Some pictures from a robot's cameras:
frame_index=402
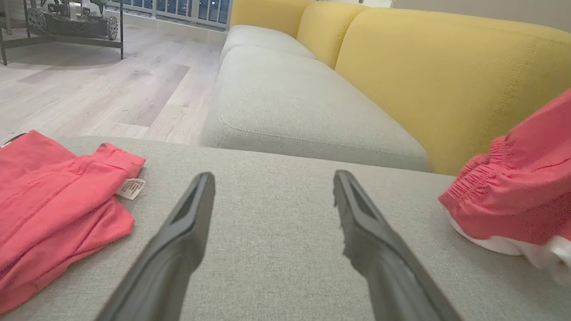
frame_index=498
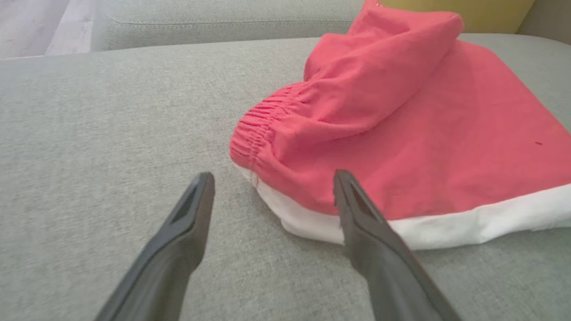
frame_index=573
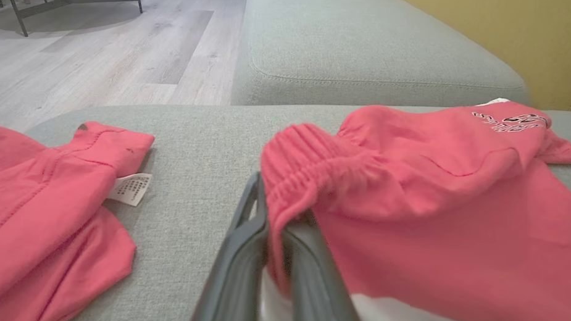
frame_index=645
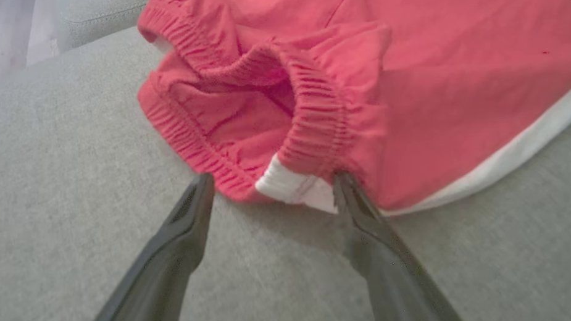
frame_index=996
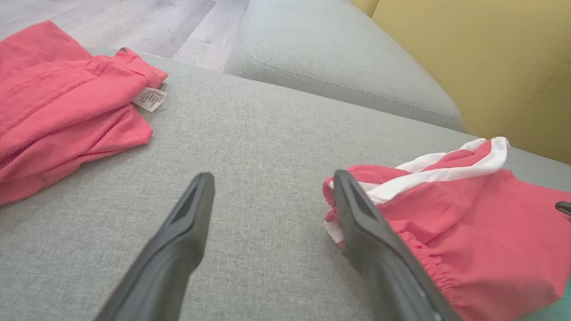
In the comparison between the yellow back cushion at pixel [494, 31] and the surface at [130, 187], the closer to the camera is the surface at [130, 187].
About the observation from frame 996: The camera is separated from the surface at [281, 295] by 0.19 metres.
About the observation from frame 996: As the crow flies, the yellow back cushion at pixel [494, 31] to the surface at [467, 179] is 0.66 metres.
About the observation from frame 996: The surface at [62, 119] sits 0.20 metres from the camera.
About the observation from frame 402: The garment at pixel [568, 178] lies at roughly 0.28 metres from the camera.
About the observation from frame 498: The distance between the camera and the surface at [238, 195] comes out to 0.17 metres.
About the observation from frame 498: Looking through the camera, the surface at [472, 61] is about 0.22 metres away.
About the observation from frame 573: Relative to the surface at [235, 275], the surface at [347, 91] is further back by 0.45 metres.
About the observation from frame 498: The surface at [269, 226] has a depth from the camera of 0.16 metres.
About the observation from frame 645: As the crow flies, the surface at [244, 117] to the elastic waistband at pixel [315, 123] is 0.06 metres.
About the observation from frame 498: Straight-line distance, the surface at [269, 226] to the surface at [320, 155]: 0.05 metres.
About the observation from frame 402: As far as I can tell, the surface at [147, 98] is 1.54 metres from the camera.
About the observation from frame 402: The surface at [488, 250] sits 0.36 metres from the camera.
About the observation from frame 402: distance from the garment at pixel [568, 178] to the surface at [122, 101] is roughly 1.62 metres
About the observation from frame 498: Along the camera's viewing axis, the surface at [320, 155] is 0.14 metres out.
